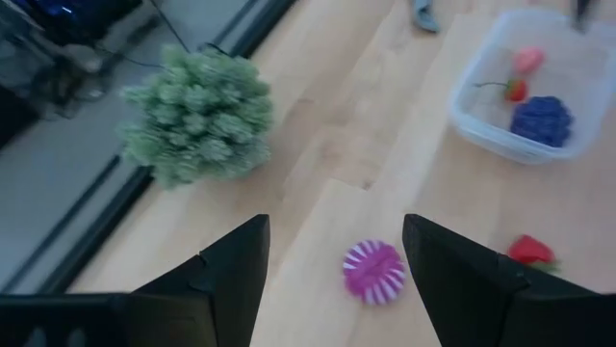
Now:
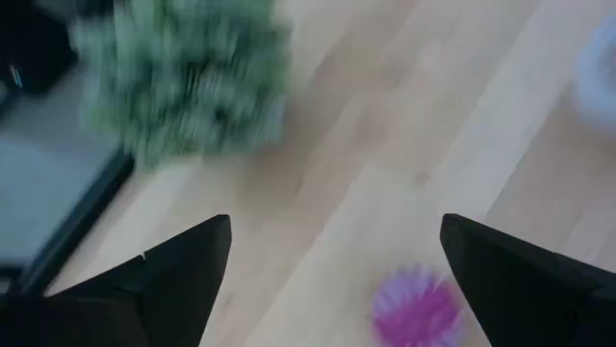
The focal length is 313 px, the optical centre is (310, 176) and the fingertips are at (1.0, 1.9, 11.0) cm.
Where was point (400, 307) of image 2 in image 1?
[360, 263]
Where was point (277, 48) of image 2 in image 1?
[263, 100]
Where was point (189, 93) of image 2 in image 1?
[207, 129]
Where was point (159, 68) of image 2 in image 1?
[189, 112]
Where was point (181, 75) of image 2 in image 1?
[204, 116]
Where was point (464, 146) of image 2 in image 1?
[394, 161]
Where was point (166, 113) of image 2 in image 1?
[190, 142]
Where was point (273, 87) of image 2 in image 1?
[264, 124]
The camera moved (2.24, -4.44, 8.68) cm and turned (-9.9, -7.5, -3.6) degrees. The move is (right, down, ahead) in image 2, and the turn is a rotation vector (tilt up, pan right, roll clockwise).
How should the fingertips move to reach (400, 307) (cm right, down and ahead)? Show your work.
In image 1: (360, 263)
Lens distortion: small
Corrected for the turn = (360, 263) rotated by (9.9, 7.5, 3.6) degrees = (397, 213)
Disparity in y = 213 - 307 = -94 px
Pixels from centre = 213 - 176 = 37 px
Depth = (focal length * move down - pixels from centre * move ahead) / disparity = (313 * (-4.44) - 37 * 8.68) / (-94) = (-1389.72 - 321.16) / (-94) = -1710.88 / (-94) = 18.2 cm
Right of the camera = (x - centre x) * depth / focal length = (400 - 310) * 18.2 / 313 = 5.2 cm
Down from the camera = (y - centre y) * depth / focal length = (307 - 176) * 18.2 / 313 = 7.6 cm
Offset = (right, down, depth) - fingertips = (5.2, 7.6, 18.2) - (1.0, 1.9, 11.0) = (4.2, 5.7, 7.2) cm
Would closing now pinch that exact spot? no
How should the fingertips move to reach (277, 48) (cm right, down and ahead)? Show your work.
In image 1: (263, 100)
Lens distortion: small
Corrected for the turn = (263, 100) rotated by (9.9, 7.5, 3.6) degrees = (310, 39)
Disparity in x = 310 - 277 = 33 px
Pixels from centre = 310 - 310 = 0 px
Depth = (focal length * move right - pixels from centre * move ahead) / disparity = (313 * 2.24 - 0 * 8.68) / 33 = (701.12 - 0) / 33 = 701.12 / 33 = 21.2 cm
Right of the camera = (x - centre x) * depth / focal length = (277 - 310) * 21.2 / 313 = -2.2 cm
Down from the camera = (y - centre y) * depth / focal length = (48 - 176) * 21.2 / 313 = -8.7 cm
Offset = (right, down, depth) - fingertips = (-2.2, -8.7, 21.2) - (1.0, 1.9, 11.0) = (-3.2, -10.6, 10.2) cm
Would closing now pinch that exact spot? no
